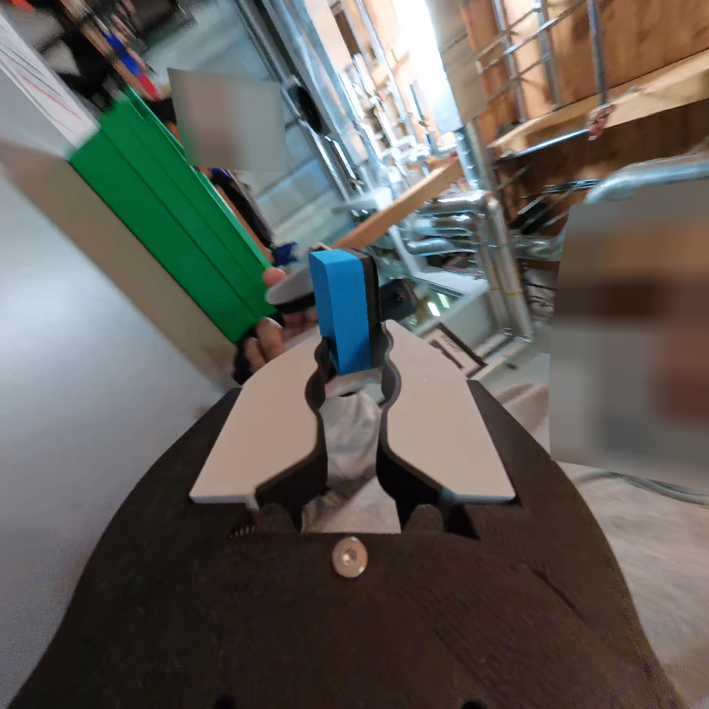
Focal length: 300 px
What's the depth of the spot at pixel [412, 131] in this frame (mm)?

3683 mm

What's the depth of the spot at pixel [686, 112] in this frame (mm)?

1884 mm

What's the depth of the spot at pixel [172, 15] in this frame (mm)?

1015 mm

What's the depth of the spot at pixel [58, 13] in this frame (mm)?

1986 mm

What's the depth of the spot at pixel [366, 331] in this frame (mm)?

129 mm

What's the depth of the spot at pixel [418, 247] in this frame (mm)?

4185 mm

